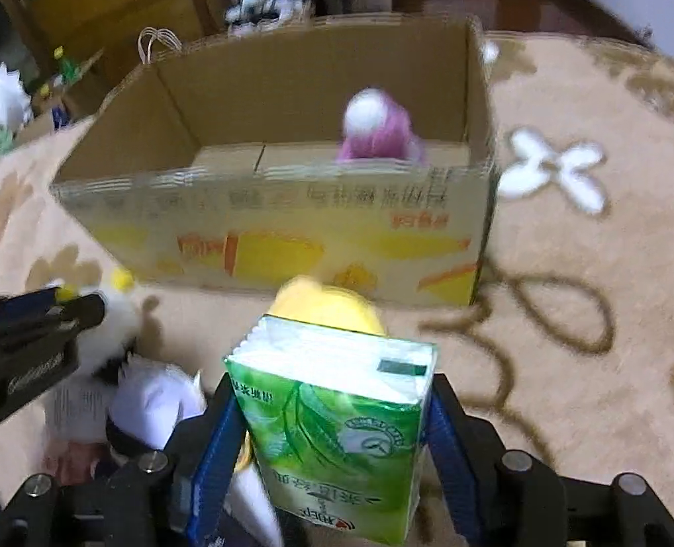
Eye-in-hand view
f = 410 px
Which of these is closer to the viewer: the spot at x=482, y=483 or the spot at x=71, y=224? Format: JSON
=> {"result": "spot at x=482, y=483"}
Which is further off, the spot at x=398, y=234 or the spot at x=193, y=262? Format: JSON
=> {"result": "spot at x=193, y=262"}
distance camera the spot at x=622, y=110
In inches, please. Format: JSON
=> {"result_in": 11.4}
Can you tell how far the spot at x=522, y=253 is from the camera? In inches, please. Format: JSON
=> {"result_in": 9.3}
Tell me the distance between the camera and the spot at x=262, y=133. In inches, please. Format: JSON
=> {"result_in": 12.8}
